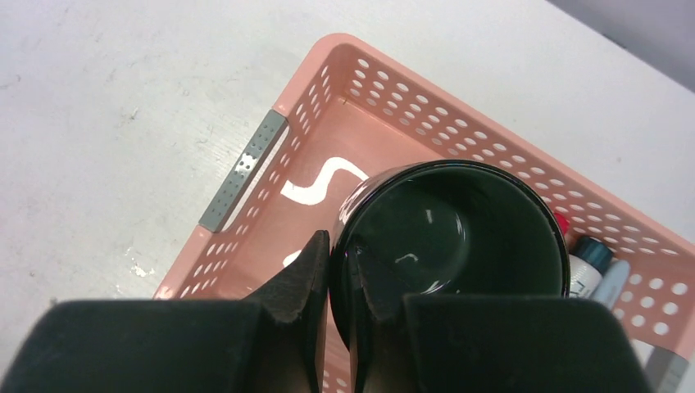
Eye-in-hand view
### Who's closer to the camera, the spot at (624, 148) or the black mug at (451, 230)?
The closer one is the black mug at (451, 230).

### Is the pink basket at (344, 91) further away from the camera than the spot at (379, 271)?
Yes.

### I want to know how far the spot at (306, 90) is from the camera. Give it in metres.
Close to 0.220 m.

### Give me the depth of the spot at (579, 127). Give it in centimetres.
It's about 30.8 cm away.

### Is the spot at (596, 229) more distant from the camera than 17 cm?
Yes.

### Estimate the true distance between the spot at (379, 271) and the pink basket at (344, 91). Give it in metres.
About 0.210 m.

